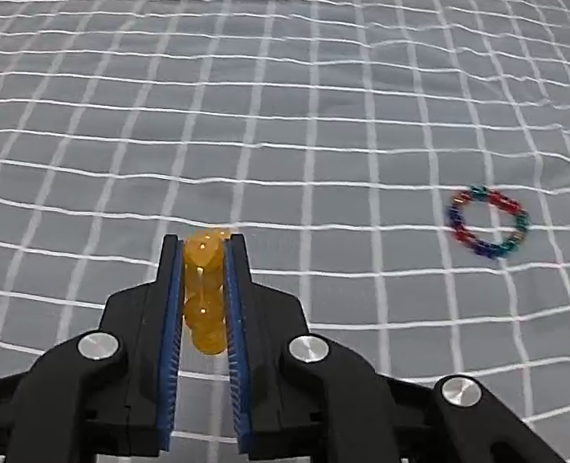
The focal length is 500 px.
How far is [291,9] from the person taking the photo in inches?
19.25

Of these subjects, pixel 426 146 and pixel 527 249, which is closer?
pixel 527 249

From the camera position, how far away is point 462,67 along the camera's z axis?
0.456 m

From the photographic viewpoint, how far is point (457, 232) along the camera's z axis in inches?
13.64

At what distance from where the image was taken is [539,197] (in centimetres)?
36.9

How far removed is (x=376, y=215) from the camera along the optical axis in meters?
0.352

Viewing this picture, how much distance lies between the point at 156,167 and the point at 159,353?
305 millimetres

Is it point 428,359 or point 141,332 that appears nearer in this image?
point 141,332

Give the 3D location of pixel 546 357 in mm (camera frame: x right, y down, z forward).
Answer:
(179, 93, 299)

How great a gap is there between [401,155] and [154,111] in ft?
0.681

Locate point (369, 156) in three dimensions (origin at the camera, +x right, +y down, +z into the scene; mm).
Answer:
(67, -57, 383)

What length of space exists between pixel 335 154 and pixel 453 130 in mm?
112

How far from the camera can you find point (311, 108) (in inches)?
16.14

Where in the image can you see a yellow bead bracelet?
(206, 306)

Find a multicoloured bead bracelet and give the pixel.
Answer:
(490, 221)

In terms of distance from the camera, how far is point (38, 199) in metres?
0.339

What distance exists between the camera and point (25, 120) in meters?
0.380

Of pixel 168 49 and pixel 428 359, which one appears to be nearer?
pixel 428 359

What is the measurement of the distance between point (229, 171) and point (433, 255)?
0.162m
